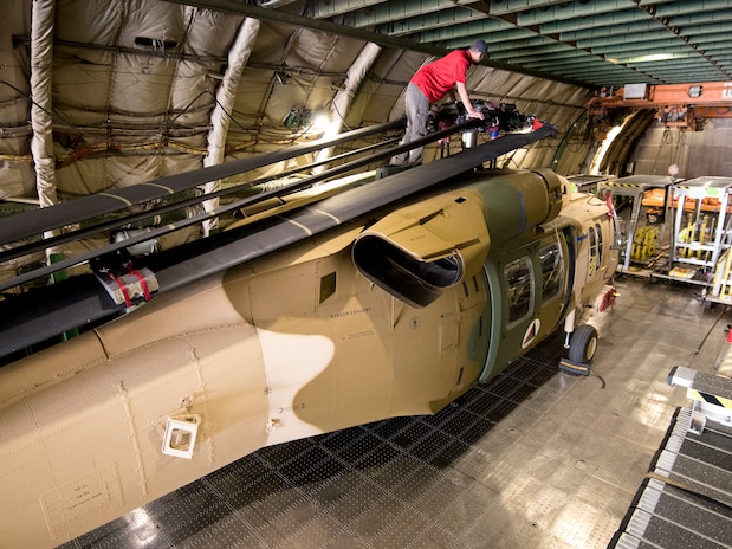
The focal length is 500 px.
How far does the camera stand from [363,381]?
16.2 feet

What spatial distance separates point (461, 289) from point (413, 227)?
4.69 feet

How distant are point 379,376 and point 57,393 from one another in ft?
9.13

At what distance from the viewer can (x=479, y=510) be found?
17.6 ft

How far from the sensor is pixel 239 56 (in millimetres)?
7701

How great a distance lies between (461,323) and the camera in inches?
220

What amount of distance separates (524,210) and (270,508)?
173 inches

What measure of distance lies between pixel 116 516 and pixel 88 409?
0.88 meters

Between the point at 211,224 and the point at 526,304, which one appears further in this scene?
the point at 211,224

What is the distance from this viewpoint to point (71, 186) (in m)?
7.99

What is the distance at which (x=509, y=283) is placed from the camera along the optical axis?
20.3ft

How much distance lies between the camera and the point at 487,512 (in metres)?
5.33

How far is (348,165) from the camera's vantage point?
5321 mm

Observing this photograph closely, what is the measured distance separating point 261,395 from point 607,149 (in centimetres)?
2082

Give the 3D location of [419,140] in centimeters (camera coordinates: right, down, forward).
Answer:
(60, -153, 573)

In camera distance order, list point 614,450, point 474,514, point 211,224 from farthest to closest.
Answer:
point 211,224
point 614,450
point 474,514

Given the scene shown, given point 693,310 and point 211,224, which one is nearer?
point 211,224

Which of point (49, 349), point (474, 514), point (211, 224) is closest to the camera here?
point (49, 349)

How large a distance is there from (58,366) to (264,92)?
691cm

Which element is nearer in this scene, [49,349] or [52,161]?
[49,349]

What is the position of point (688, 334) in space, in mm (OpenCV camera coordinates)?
(6359, 1178, 10064)

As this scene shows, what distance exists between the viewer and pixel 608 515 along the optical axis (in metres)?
5.35

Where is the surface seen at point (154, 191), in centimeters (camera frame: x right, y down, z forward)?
(-167, -66, 392)
